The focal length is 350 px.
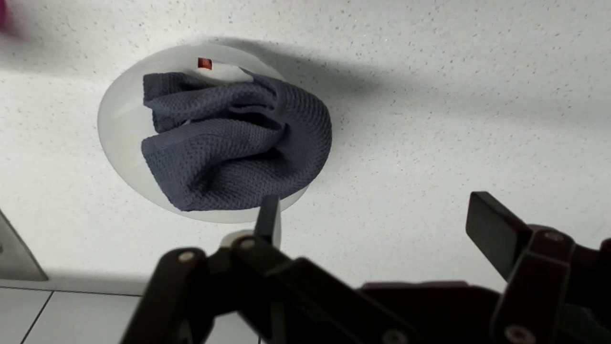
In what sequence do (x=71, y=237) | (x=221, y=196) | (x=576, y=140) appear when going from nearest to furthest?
(x=221, y=196) → (x=576, y=140) → (x=71, y=237)

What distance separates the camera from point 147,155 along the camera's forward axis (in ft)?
1.071

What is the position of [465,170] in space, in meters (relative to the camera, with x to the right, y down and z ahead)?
(0.202, -0.003, 0.451)

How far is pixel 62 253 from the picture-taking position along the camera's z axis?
0.611 metres

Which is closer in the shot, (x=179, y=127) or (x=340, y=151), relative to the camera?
(x=179, y=127)

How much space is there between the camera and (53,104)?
0.408 m

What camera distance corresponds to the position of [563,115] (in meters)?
0.392

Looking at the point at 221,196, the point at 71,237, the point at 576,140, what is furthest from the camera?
the point at 71,237

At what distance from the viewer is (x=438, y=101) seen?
38.6 cm

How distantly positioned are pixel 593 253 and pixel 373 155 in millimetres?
333

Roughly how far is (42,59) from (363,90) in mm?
343

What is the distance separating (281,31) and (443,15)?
154mm

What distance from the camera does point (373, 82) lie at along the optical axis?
37.5cm

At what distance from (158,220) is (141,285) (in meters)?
0.211

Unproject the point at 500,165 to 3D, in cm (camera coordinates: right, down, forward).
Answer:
(24.1, -1.0, 44.2)

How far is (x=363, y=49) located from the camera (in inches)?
13.87

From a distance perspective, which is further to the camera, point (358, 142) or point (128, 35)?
point (358, 142)

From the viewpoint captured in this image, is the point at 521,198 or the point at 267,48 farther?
the point at 521,198

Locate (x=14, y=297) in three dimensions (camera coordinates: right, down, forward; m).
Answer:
(-0.562, 0.237, 0.669)

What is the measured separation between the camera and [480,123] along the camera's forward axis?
0.403m

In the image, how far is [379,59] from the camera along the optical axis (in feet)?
1.176

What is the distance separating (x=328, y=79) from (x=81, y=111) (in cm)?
29.2

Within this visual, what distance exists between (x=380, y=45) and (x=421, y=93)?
74 mm
